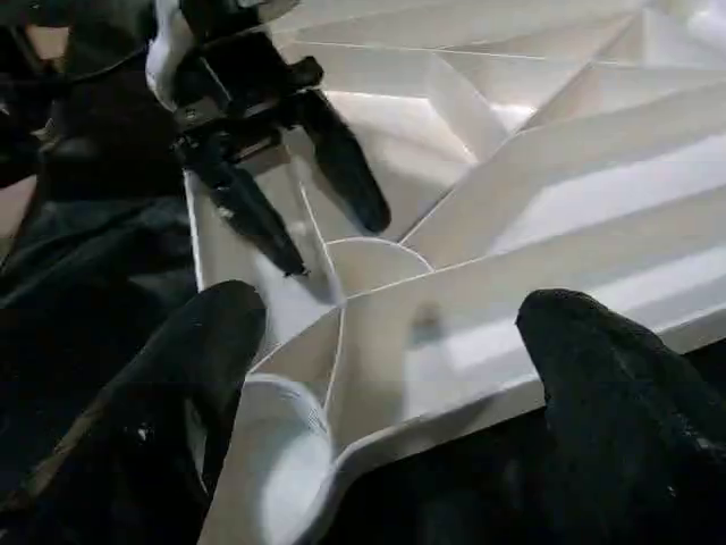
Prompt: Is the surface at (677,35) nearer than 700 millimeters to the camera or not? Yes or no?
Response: yes

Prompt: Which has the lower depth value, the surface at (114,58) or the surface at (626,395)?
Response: the surface at (626,395)

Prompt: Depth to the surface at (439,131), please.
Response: roughly 290 millimeters

